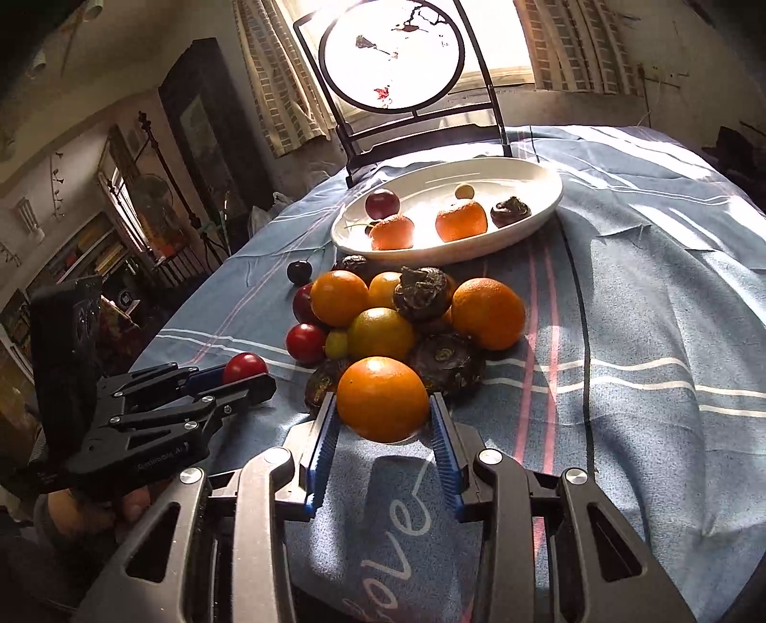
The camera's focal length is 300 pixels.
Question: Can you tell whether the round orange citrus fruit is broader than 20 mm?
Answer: yes

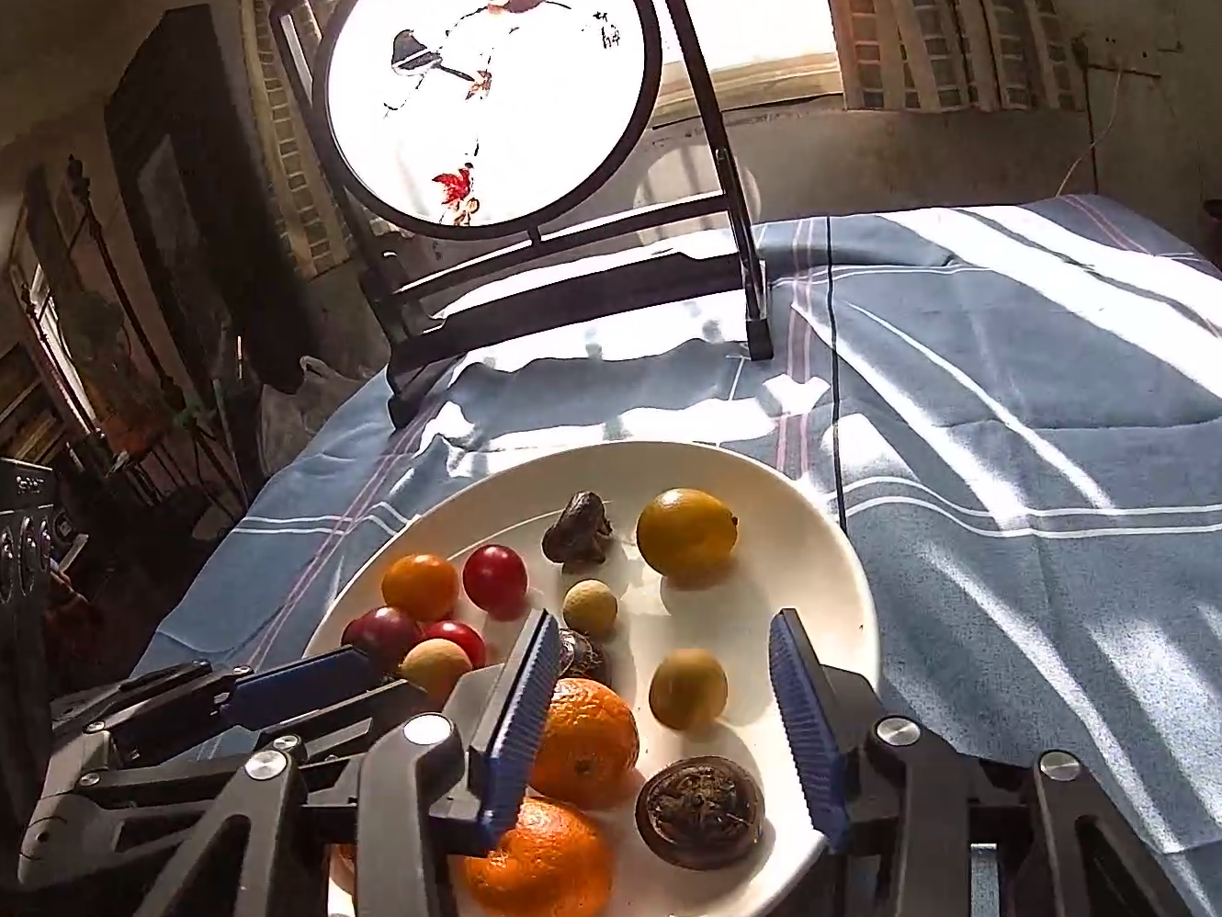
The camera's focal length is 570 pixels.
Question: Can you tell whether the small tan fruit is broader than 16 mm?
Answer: yes

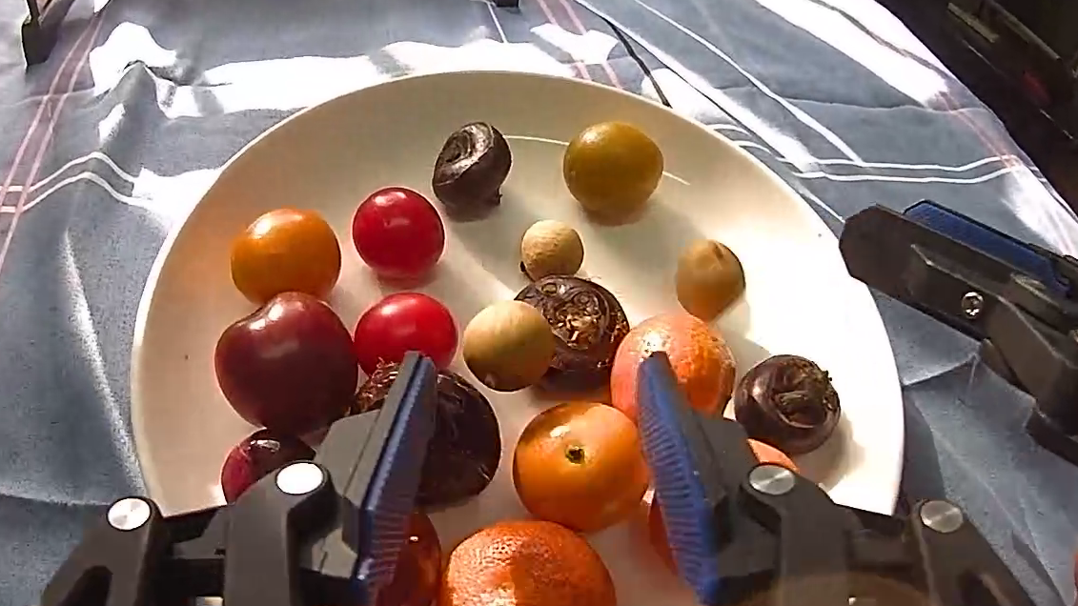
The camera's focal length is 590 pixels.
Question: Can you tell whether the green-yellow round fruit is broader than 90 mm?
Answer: no

